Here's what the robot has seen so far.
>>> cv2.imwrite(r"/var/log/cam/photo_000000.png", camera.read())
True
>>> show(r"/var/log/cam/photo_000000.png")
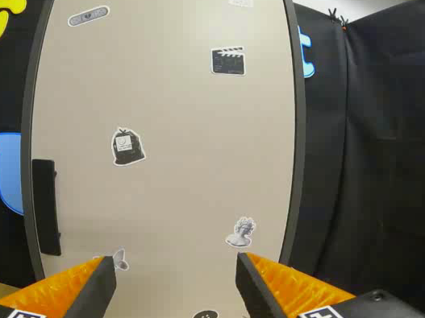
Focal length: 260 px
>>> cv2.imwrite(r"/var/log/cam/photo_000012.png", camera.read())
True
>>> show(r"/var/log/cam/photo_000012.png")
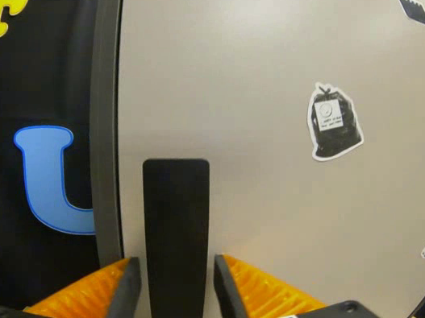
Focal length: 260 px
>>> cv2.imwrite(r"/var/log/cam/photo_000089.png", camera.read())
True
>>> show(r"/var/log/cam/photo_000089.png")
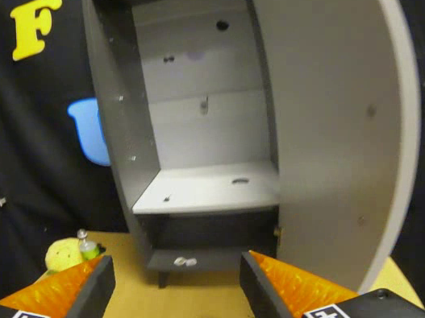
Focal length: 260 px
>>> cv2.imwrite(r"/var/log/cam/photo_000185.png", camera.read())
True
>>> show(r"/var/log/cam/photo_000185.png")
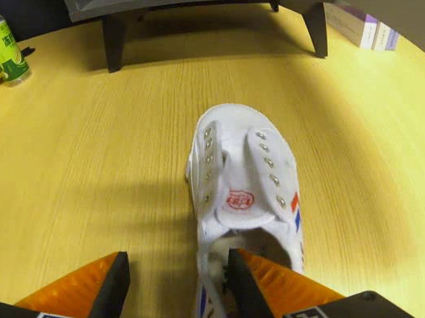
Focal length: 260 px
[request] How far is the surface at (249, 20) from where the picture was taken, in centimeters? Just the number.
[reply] 50.6
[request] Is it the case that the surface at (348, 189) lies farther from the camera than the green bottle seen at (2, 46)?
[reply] no
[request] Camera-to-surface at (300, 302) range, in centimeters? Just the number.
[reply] 9.0
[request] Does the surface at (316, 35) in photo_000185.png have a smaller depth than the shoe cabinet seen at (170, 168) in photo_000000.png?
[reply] no
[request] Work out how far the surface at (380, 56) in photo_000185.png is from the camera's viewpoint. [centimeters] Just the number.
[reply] 39.8
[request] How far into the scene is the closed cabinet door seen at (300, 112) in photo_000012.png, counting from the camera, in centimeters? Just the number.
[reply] 15.9
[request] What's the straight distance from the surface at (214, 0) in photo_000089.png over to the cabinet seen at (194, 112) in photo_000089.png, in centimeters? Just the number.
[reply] 39.9
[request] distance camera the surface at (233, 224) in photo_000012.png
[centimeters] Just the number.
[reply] 16.1
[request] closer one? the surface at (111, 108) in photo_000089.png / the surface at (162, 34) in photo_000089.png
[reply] surface at (111, 108) in photo_000089.png
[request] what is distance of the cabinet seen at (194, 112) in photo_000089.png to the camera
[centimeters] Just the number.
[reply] 76.5
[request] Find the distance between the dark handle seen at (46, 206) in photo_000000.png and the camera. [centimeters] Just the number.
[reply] 27.5
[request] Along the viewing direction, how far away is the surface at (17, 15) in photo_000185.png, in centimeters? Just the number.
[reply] 50.1
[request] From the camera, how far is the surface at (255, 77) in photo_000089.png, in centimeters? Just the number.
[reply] 71.3
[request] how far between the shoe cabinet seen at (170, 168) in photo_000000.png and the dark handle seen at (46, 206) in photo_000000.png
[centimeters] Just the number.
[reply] 16.7
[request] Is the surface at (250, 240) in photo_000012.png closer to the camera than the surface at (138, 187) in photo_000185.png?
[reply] yes
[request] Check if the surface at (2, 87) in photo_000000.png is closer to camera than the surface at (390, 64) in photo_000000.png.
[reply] yes
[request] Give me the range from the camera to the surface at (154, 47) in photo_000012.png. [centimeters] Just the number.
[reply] 14.4
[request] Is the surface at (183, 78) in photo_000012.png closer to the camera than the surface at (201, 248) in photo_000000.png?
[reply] yes
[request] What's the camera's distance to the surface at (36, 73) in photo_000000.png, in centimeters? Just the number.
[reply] 26.1
